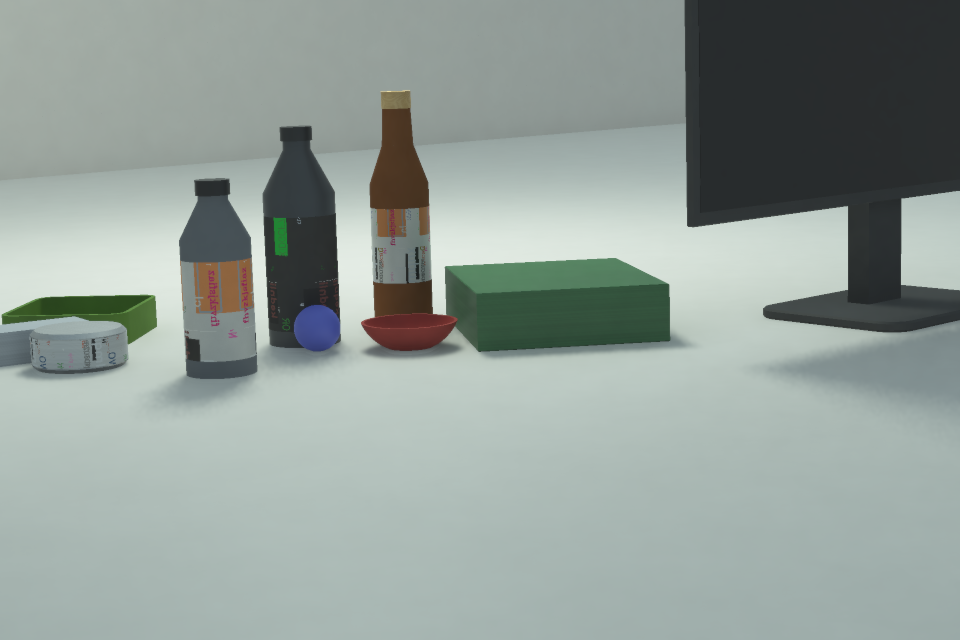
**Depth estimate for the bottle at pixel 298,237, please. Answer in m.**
around 1.61 meters

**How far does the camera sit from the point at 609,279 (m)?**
around 1.64 meters

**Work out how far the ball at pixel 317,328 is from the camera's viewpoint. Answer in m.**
around 1.58 meters

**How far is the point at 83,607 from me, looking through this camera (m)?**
around 0.88 meters

